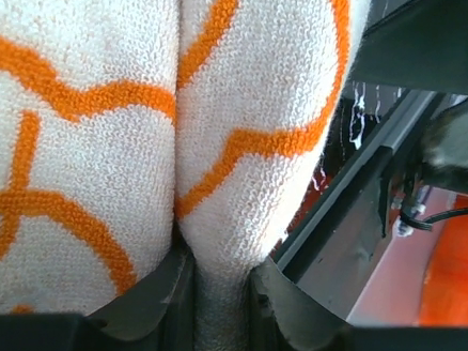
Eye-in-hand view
Q1. Which way is the towel at pixel (92, 92), left or right of the gripper jaws?
A1. left

Q2. depth from camera for the towel at pixel (92, 92)
(Unit: inches) Digits only.
A2. 4.0

